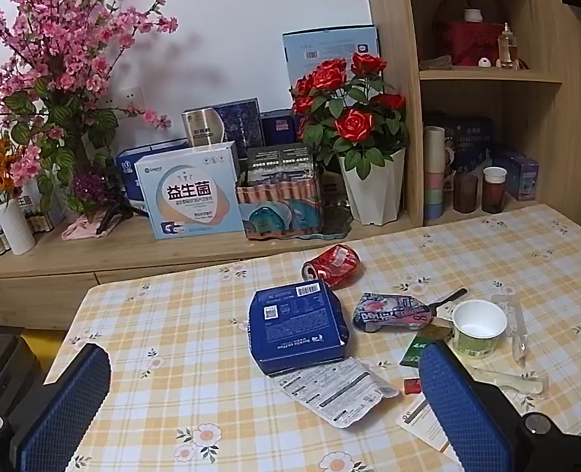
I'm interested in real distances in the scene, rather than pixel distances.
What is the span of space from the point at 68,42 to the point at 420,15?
1.001 m

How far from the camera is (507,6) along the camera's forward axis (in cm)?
84.7

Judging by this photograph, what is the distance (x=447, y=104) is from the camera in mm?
1080

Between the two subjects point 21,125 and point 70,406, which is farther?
point 21,125

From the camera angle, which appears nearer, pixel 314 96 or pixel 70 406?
pixel 70 406

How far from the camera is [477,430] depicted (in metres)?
0.077

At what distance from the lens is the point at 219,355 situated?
57.9cm

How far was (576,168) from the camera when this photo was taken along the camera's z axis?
81.4cm

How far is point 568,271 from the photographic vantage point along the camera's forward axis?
0.628 meters

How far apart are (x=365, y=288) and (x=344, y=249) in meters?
0.084

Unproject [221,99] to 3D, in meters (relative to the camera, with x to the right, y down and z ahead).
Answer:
(-0.215, -0.436, 1.151)

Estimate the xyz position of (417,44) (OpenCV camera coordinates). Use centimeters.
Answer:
(38.6, -56.4, 98.8)

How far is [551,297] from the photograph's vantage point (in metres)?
0.575

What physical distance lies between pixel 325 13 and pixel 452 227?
72.6cm

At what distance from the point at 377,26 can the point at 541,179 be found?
25.36 inches

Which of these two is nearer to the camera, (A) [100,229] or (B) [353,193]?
(B) [353,193]

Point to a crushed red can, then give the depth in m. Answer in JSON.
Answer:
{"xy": [331, 265], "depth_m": 0.722}

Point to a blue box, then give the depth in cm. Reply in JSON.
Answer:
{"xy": [298, 328], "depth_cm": 55.2}

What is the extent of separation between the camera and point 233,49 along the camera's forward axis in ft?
3.530

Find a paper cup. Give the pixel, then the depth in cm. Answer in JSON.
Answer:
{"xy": [479, 326], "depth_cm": 51.8}
